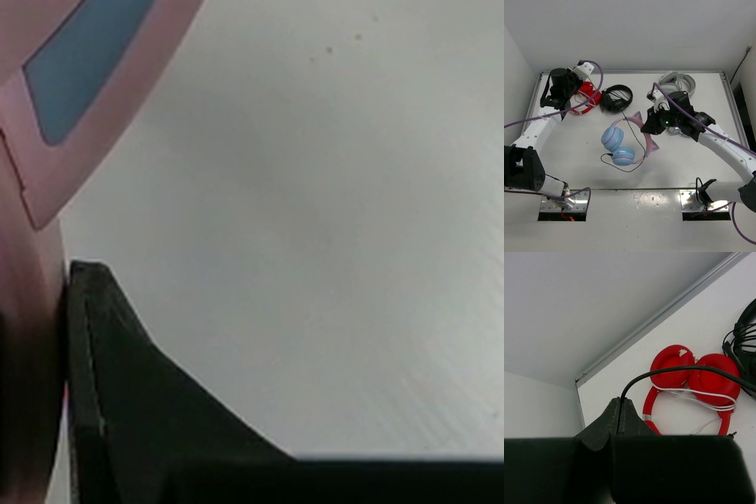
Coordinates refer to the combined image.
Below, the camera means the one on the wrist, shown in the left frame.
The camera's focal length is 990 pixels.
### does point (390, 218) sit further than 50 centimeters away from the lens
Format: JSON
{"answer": false}

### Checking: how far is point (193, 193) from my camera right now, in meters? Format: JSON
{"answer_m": 0.366}

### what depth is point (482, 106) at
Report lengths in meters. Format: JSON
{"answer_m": 0.346}

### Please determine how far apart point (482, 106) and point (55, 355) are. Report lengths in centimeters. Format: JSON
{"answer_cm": 24.9}

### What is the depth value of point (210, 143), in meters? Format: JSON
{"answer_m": 0.364}

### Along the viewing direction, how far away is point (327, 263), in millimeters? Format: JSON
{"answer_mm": 357}

